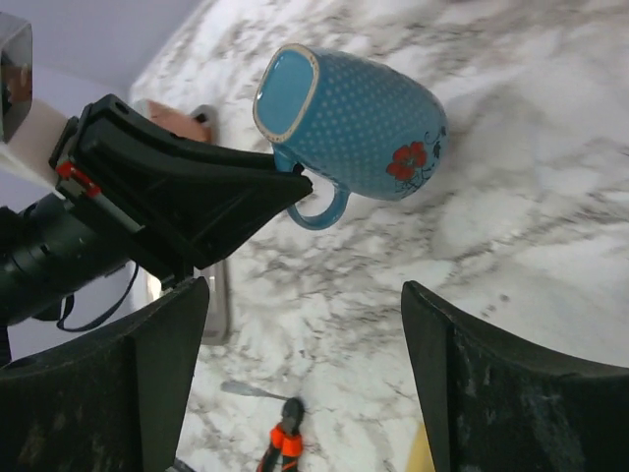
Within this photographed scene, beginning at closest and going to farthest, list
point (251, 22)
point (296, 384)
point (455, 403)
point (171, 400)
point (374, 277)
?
point (455, 403)
point (171, 400)
point (374, 277)
point (296, 384)
point (251, 22)

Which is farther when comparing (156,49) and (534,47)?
(156,49)

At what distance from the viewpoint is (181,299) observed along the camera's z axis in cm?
12.3

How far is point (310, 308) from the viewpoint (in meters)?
0.41

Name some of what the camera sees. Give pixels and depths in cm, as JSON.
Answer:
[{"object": "mug", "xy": [364, 122], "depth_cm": 20.4}]

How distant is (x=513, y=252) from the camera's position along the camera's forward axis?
0.27 m

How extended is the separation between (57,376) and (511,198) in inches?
11.00

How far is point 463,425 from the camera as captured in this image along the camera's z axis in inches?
3.37

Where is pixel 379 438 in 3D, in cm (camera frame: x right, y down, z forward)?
(5.6, 18.0, 34.5)

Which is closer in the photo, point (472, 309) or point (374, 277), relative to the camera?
point (472, 309)

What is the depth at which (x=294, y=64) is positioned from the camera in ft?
0.65

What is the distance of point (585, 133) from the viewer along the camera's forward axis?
24.0cm

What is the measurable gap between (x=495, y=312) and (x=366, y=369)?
135mm

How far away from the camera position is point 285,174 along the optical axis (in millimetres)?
233

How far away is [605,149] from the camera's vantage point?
9.14 inches

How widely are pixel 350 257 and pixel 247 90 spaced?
0.28m

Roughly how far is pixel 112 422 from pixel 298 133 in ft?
0.50

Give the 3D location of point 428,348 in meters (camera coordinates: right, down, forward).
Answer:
(0.032, 0.032, 0.112)
